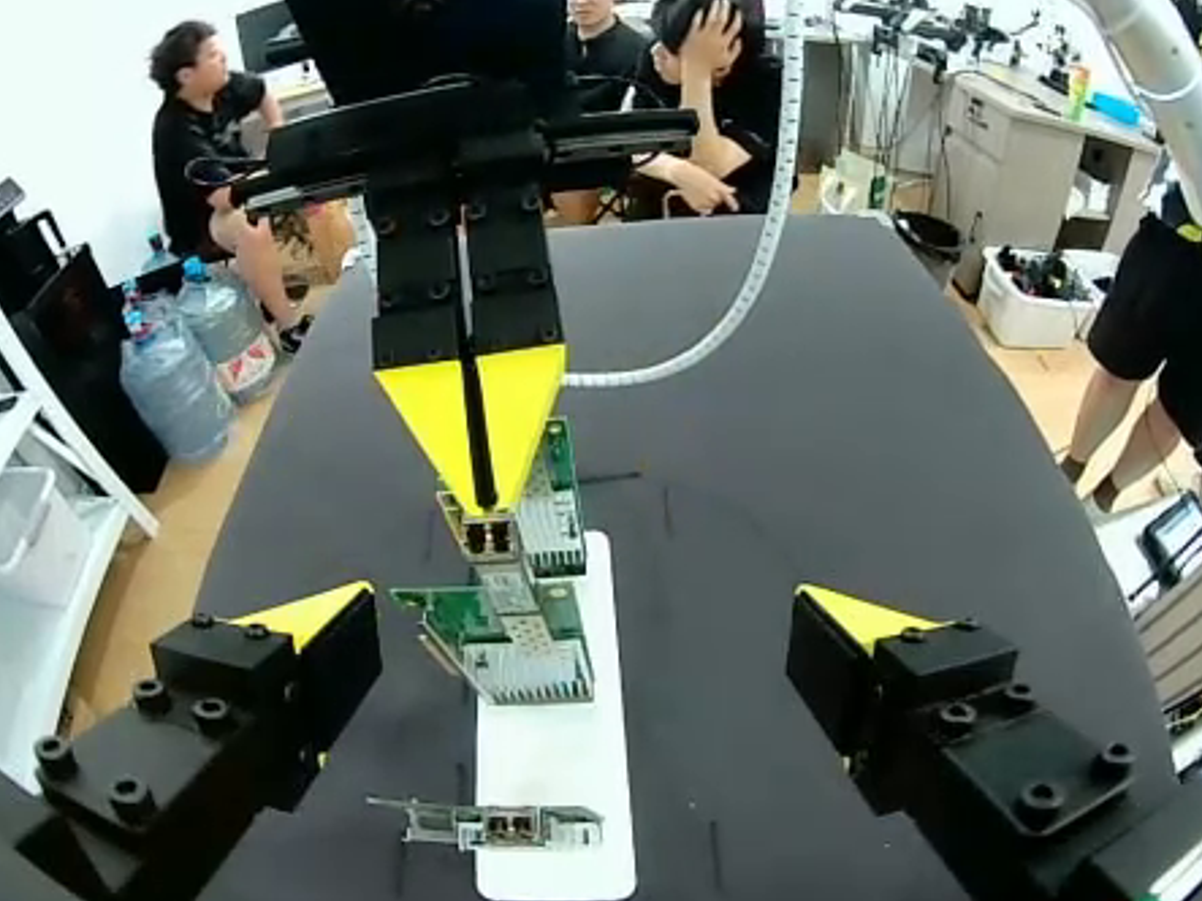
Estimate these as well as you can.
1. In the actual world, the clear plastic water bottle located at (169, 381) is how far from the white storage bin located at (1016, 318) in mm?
The distance is about 2544 millimetres.
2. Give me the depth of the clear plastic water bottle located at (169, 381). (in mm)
It's roughly 1271 millimetres from the lens.
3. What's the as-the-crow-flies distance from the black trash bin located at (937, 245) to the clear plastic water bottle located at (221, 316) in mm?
It comes to 2288 millimetres.
